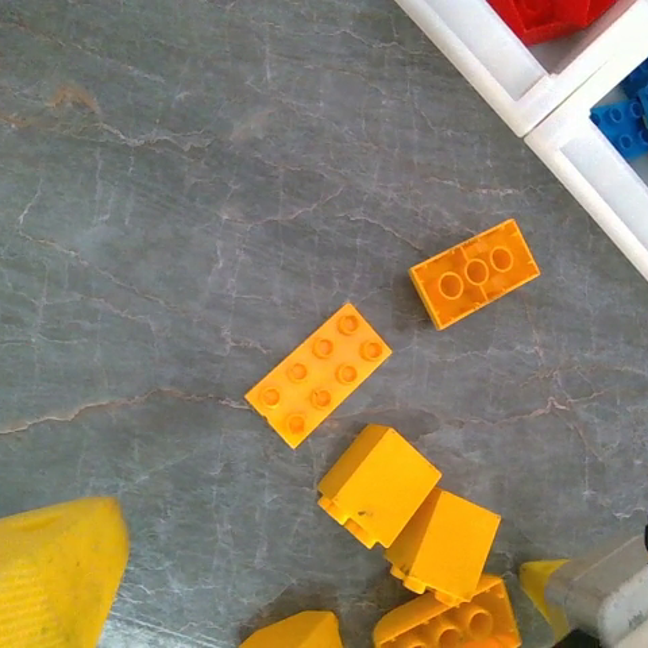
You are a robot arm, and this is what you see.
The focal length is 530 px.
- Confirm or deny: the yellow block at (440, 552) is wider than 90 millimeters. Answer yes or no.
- No
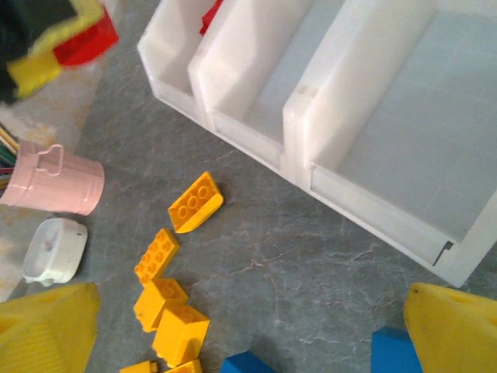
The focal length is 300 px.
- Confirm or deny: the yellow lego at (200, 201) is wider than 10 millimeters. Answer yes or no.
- Yes
